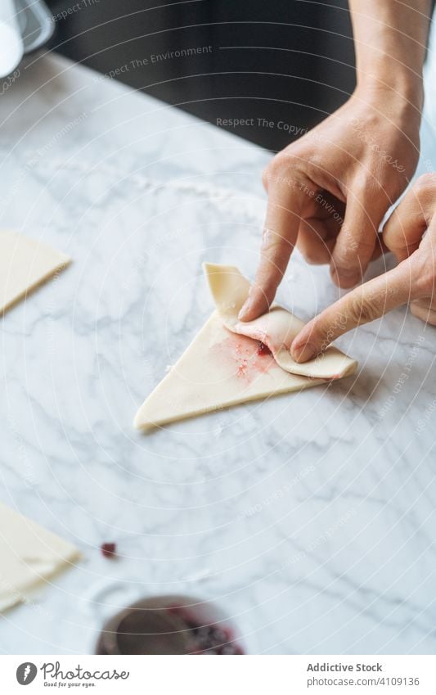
(1) Give your best guess for how wide the raw dough triangle @ (231,363) is. Use metres. Digits only.
Solution: 0.084
